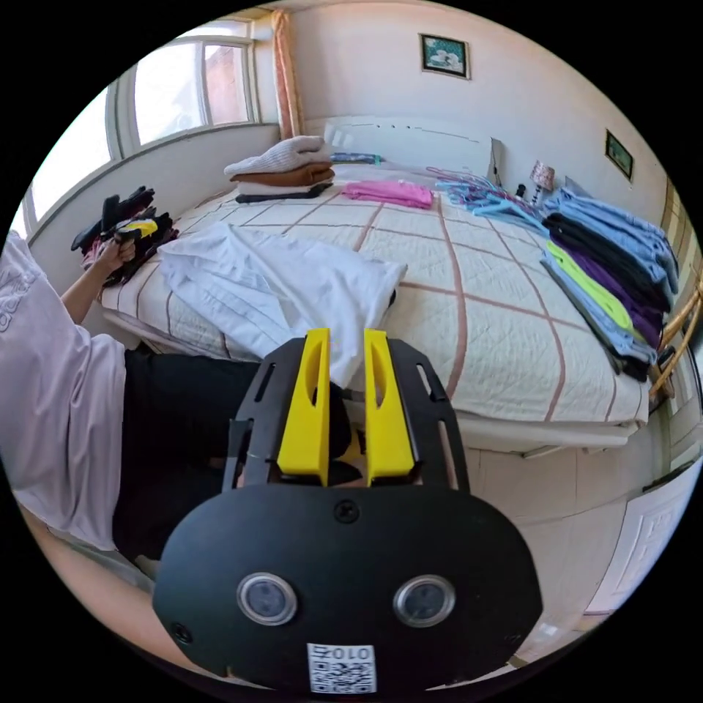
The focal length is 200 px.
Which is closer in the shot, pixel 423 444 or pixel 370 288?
pixel 423 444

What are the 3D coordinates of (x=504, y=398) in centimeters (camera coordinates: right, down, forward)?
(22.3, 5.5, 24.2)

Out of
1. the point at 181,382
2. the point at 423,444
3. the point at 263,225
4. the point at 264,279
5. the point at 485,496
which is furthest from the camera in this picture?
the point at 485,496

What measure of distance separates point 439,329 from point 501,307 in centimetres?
13.3

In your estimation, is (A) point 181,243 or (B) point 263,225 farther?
(B) point 263,225

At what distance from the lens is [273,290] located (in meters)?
0.285

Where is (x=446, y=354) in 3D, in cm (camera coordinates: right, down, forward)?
(12.5, -0.8, 24.9)

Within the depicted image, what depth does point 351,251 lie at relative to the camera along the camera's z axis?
311mm

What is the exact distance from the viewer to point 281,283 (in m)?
0.289

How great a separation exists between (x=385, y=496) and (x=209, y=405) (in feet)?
0.878

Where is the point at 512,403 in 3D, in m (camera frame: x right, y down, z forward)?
(0.240, 0.065, 0.241)

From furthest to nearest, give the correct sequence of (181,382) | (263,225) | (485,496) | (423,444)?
(485,496)
(263,225)
(181,382)
(423,444)

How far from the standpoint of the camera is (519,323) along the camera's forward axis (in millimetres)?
253

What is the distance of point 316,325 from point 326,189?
0.799 m

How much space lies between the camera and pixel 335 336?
0.735ft

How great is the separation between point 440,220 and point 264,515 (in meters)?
0.678

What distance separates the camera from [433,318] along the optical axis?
0.263 metres

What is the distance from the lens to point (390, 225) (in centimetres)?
42.4

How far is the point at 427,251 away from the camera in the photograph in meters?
0.352

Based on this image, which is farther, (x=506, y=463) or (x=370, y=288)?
(x=506, y=463)

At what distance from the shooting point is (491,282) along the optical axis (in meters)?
0.304

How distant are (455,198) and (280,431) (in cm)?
102.6

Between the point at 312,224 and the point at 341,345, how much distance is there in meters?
0.384
